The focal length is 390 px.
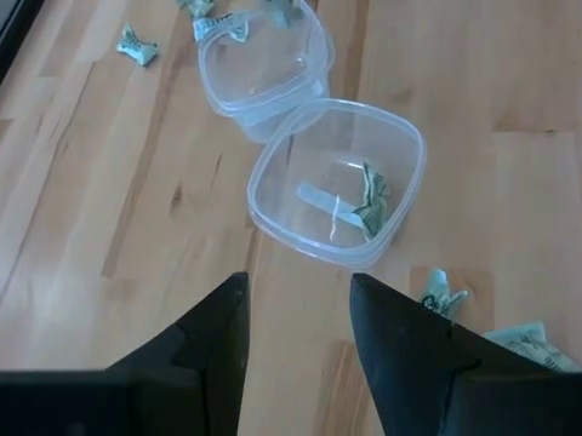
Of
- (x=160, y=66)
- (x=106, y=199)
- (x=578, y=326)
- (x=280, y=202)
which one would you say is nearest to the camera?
(x=578, y=326)

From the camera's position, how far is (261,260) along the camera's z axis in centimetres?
25.8

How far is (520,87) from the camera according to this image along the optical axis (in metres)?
0.26

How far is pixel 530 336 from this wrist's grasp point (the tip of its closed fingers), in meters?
0.15

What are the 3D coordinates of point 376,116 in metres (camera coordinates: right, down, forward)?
(0.059, -0.071, 0.280)

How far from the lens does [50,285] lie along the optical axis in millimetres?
293

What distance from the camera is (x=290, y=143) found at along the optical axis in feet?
0.95

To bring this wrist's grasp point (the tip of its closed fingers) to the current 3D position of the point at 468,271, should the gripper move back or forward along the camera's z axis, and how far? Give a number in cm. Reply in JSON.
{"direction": "forward", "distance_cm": 11.5}

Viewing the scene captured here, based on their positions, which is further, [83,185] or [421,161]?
[83,185]

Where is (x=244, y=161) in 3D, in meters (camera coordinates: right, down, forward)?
(-0.036, -0.042, 0.293)

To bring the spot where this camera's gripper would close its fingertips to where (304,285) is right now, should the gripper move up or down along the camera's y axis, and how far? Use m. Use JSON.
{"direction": "down", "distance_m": 0.022}

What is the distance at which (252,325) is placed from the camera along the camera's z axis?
0.24 meters

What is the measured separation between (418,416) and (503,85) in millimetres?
258

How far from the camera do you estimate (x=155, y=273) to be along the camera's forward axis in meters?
0.27

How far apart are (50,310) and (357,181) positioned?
24.6cm

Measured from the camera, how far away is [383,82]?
291 millimetres

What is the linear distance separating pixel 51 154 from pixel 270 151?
0.723ft

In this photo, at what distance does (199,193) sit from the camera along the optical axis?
0.960 feet

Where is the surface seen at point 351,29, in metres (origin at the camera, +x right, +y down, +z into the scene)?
(0.047, -0.152, 0.319)

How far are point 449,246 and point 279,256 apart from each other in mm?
102

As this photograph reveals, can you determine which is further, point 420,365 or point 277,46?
point 277,46

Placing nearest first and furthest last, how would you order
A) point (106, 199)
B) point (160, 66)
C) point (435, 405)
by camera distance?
point (435, 405) < point (106, 199) < point (160, 66)

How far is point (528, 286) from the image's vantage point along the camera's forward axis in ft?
0.70

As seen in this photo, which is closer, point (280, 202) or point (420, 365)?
point (420, 365)

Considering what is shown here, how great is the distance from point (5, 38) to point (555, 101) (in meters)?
0.54

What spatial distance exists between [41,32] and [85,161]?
0.747 feet

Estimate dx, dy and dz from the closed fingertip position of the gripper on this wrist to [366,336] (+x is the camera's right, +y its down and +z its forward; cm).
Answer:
(1.5, 0.7, -1.7)
